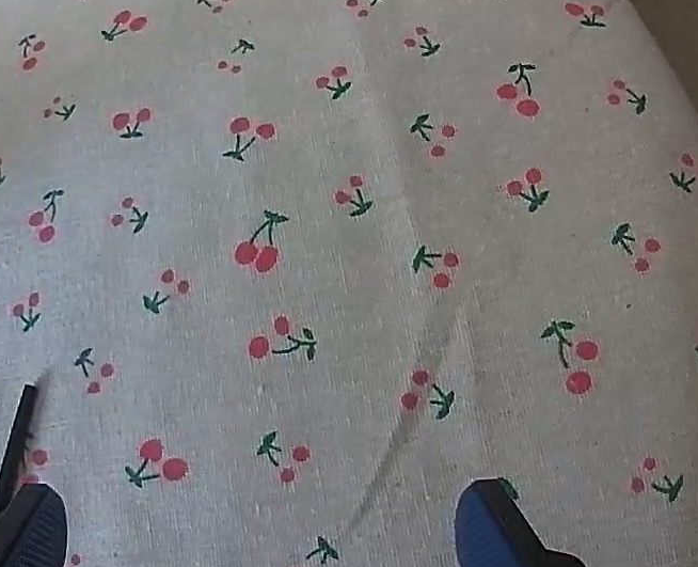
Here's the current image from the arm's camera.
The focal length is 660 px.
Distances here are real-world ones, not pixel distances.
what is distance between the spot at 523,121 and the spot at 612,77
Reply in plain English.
The distance from the spot at 523,121 to the spot at 612,77 is 1.3 inches.

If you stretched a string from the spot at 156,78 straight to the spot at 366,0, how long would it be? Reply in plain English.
As the crow flies, the spot at 156,78 to the spot at 366,0 is 2.9 inches.

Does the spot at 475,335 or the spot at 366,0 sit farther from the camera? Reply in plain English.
Of the pair the spot at 475,335 and the spot at 366,0, the one farther out is the spot at 366,0.

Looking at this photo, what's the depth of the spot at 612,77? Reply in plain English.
The photo places the spot at 612,77 at a depth of 7.0 inches.

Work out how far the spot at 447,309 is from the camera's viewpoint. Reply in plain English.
Looking through the camera, the spot at 447,309 is about 6.5 inches away.

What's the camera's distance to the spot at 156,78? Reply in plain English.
The spot at 156,78 appears at a camera distance of 8.1 inches.

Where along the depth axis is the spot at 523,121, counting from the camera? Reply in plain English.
The spot at 523,121 appears at a camera distance of 7.0 inches.

